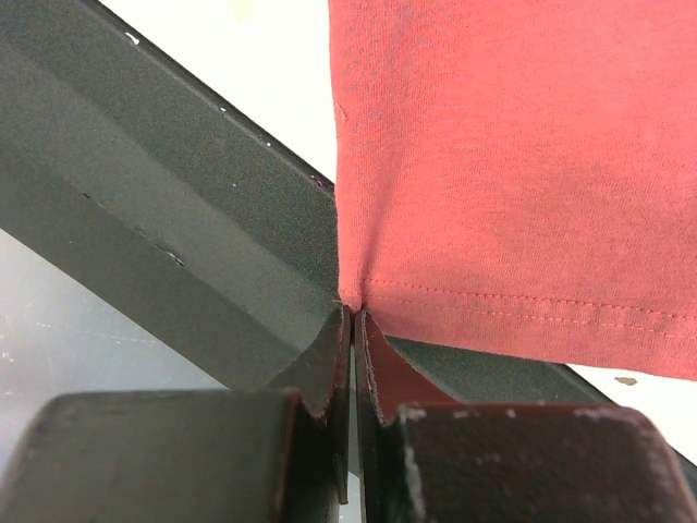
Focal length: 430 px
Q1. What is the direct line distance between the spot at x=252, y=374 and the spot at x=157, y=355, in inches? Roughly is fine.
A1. I'd say 2 in.

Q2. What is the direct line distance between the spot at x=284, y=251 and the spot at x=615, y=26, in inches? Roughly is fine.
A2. I'd say 4 in.

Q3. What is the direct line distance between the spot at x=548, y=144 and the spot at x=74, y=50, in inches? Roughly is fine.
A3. I'd say 6 in.

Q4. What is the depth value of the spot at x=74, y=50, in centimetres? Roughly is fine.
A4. Estimated at 13 cm.

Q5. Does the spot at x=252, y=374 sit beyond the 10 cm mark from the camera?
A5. yes

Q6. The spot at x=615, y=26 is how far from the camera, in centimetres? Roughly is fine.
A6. Estimated at 9 cm.

